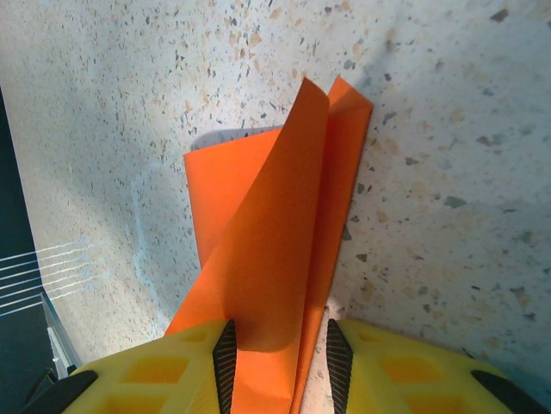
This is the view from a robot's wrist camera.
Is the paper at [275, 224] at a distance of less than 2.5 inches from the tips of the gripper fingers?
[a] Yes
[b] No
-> [a]
